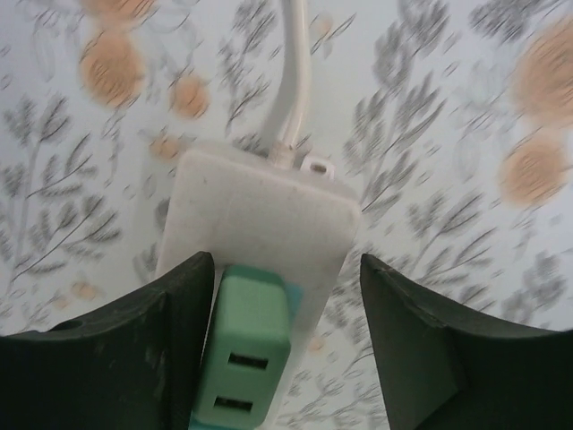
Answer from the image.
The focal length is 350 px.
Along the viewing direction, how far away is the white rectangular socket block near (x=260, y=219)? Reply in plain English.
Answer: The depth is 14.2 cm.
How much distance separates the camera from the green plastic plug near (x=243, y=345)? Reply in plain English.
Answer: Depth: 11.2 cm.
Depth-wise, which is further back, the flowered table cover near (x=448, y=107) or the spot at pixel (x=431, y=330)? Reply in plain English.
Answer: The flowered table cover near (x=448, y=107) is more distant.
